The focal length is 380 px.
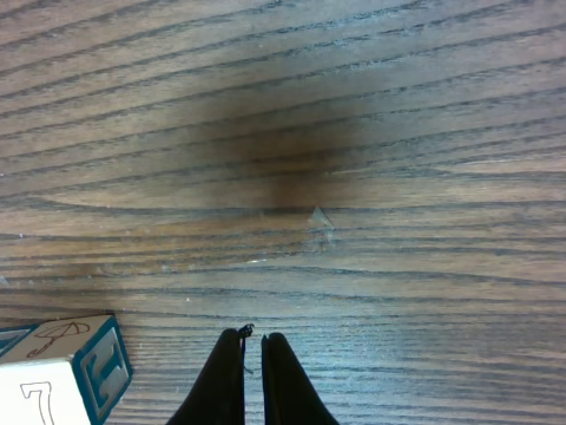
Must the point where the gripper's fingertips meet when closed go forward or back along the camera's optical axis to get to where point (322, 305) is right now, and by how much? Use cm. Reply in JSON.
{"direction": "forward", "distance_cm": 4.5}

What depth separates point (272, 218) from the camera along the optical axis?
0.133 metres

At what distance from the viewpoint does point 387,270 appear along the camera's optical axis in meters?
0.135

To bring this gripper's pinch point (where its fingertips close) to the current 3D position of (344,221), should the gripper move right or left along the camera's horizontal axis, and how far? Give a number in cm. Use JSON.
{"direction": "right", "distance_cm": 2.6}

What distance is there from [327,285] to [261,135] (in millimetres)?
58

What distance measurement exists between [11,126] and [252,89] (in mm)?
88

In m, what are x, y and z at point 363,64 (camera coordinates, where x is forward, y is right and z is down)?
(0.119, 0.025, -0.046)

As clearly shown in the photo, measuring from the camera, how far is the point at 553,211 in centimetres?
12.7

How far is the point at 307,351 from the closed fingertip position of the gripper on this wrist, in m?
0.055

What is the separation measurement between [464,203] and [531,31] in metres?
0.053

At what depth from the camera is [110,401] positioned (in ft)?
0.443

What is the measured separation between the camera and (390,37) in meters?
0.116

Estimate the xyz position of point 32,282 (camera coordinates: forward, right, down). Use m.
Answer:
(0.145, -0.099, 0.028)

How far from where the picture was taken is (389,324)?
0.140 m

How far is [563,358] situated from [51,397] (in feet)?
0.579

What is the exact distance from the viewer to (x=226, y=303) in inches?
5.59

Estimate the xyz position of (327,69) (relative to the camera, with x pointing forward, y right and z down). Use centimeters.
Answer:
(12.0, 1.4, -4.5)

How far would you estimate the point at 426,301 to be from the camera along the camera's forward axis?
13.7 cm

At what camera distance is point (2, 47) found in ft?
0.405

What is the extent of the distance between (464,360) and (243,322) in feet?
0.268

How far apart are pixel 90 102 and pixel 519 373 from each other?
0.180m

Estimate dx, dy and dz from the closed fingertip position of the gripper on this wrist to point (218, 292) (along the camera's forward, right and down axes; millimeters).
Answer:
(46, -19, -5)
